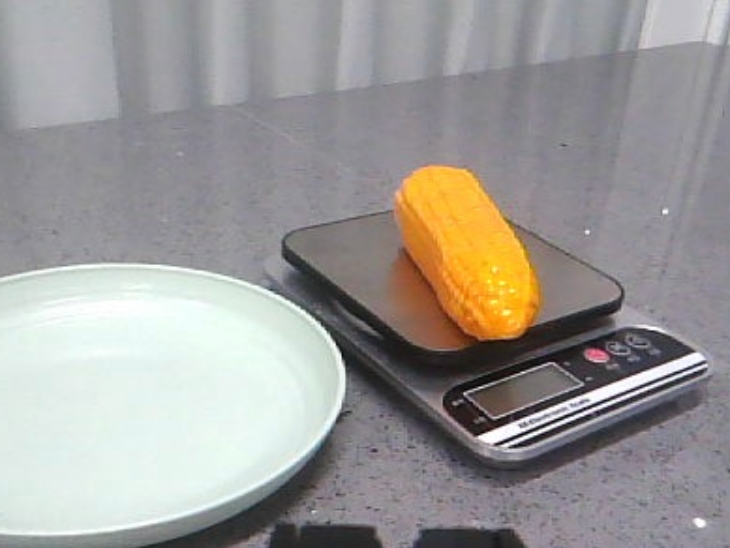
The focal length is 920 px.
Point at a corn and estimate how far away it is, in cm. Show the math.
Position in the image: (458, 237)
Edges: (426, 278), (509, 227)
Size in the image = sqrt((509 - 426)^2 + (278 - 227)^2) = 97 px
Actual size: about 4.5 cm
Distance = focal length * actual size / size in the image = 920 * 4.5 / 97 = 42.7 cm
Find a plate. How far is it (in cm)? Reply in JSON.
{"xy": [83, 410], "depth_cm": 39.3}
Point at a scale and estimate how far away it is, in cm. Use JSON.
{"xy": [592, 365], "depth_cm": 43.1}
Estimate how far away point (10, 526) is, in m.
0.330
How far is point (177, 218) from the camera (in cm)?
58.5
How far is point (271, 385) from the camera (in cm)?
41.6
